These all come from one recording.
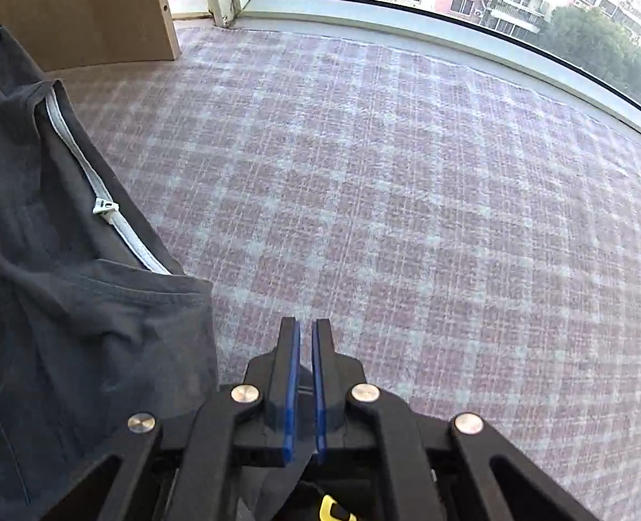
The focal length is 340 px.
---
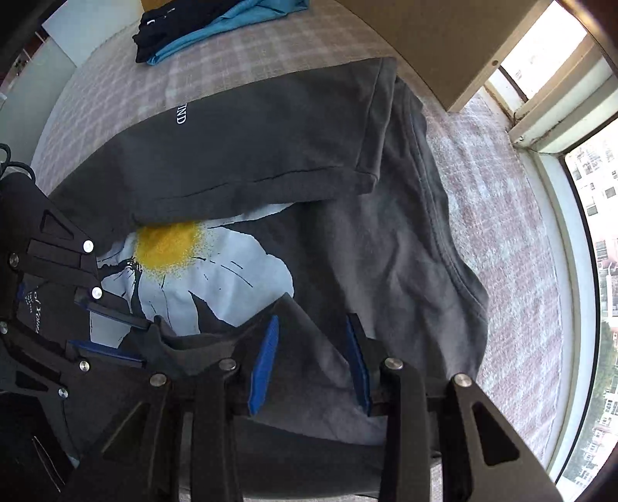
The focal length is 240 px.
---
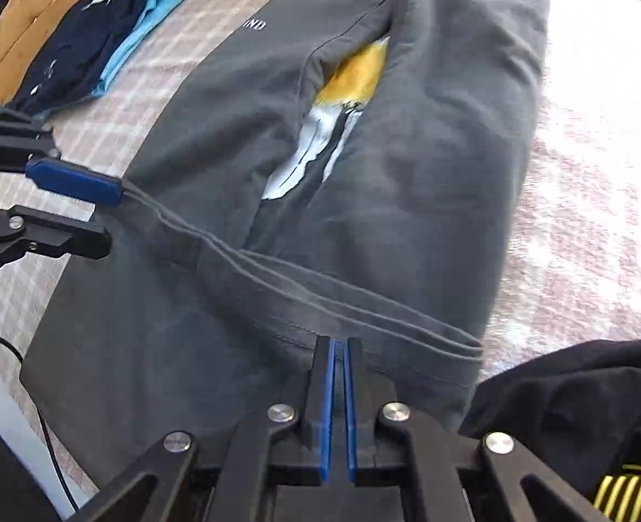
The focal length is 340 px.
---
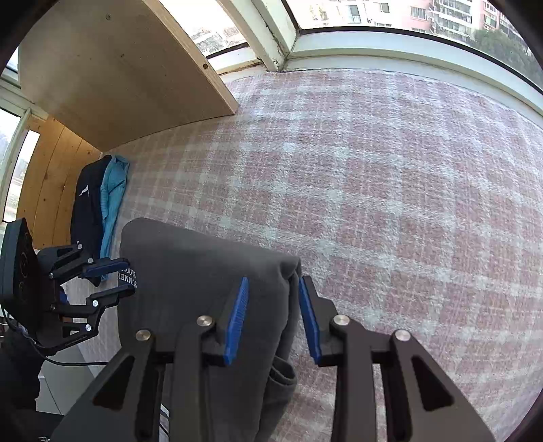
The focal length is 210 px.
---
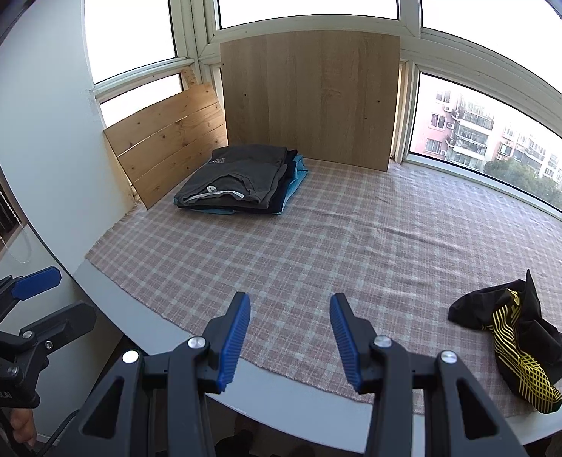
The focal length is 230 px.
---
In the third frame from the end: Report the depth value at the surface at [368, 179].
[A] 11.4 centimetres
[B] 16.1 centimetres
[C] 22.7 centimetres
[B]
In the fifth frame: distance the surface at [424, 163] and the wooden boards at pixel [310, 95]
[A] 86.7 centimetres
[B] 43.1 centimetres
[B]
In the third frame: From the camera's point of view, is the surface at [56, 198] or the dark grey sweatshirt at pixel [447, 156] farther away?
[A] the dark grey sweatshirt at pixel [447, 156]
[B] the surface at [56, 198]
[B]
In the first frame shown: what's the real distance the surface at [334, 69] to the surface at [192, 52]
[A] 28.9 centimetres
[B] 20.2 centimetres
[B]
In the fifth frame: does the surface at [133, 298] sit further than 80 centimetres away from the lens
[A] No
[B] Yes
[A]
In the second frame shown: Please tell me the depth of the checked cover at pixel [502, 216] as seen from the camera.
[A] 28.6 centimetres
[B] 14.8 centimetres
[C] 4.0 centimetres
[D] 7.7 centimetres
[B]
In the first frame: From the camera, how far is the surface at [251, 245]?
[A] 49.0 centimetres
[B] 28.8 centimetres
[B]
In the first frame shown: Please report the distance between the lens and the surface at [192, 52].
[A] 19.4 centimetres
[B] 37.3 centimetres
[B]
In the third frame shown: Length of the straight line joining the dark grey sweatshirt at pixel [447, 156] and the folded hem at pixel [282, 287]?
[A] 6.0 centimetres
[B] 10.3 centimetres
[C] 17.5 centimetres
[B]
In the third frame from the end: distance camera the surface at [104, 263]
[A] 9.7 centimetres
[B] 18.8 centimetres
[B]
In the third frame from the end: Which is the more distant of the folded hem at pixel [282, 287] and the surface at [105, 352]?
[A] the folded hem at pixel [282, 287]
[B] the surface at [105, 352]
[B]
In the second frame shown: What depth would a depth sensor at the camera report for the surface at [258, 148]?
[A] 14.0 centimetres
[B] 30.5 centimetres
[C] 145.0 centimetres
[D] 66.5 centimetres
[A]
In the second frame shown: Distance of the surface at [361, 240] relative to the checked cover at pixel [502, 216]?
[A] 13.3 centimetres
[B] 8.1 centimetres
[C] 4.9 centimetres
[A]
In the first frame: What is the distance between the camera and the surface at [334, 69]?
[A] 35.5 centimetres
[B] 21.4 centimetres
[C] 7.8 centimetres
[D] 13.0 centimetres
[A]
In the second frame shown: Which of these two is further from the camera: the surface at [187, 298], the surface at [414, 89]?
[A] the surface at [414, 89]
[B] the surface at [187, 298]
[A]
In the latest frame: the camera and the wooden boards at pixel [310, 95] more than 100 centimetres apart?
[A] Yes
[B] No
[B]
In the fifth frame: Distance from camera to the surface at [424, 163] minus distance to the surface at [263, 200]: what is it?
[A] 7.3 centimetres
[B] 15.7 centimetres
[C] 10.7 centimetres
[B]
